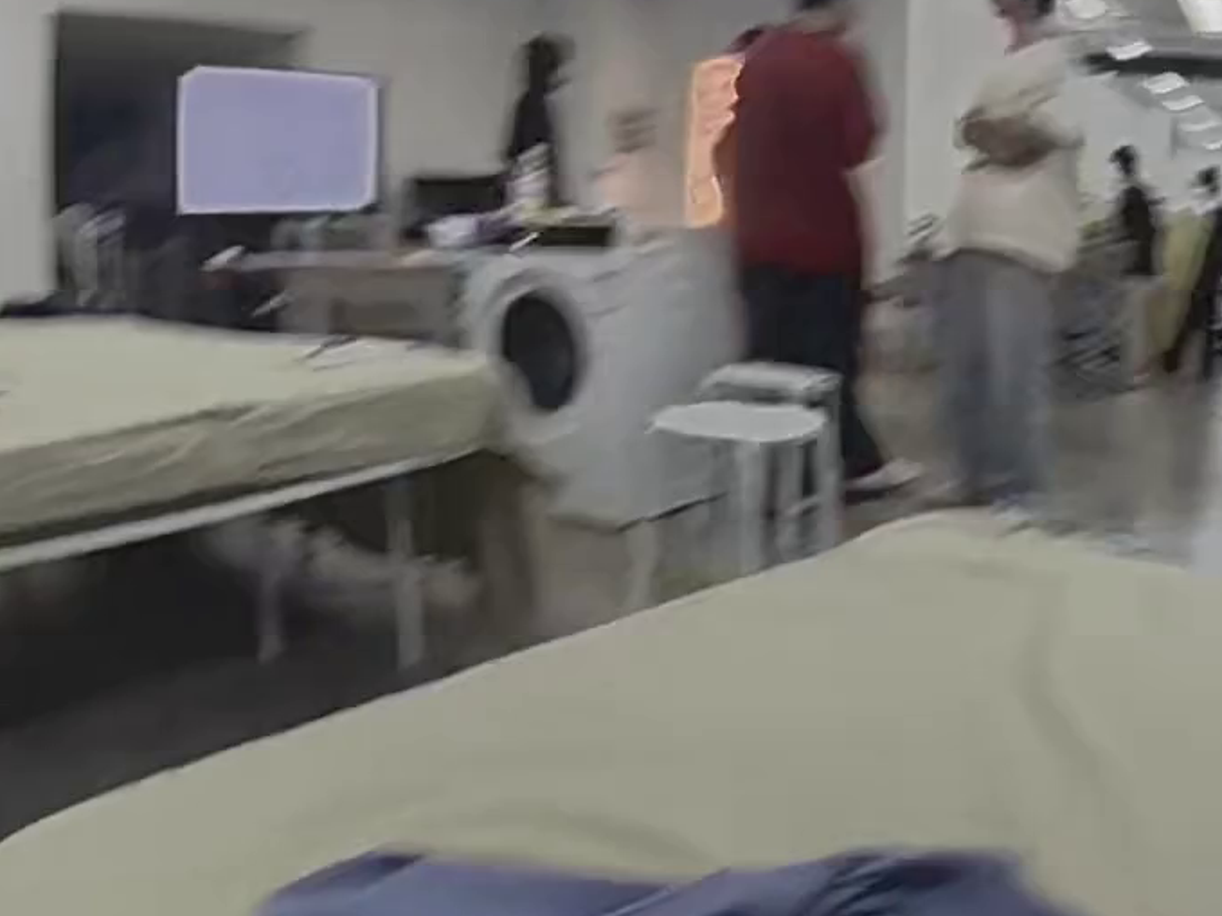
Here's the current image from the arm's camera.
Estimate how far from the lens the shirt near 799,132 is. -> roughly 2.64m
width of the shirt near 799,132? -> roughly 0.42m
